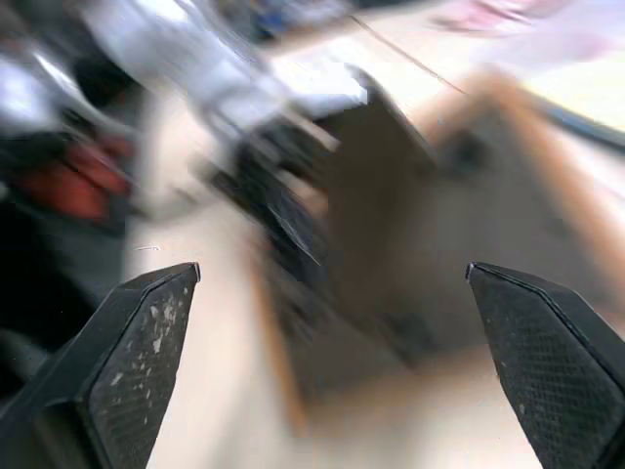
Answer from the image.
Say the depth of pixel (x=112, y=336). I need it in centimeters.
Estimated at 6.2 cm.
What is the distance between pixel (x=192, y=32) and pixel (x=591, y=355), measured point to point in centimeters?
~24.8 cm
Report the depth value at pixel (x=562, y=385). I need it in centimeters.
6.8 cm, roughly.
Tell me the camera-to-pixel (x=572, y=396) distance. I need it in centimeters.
Depth: 6.5 cm.
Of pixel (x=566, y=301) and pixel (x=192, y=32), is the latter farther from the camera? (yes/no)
Yes
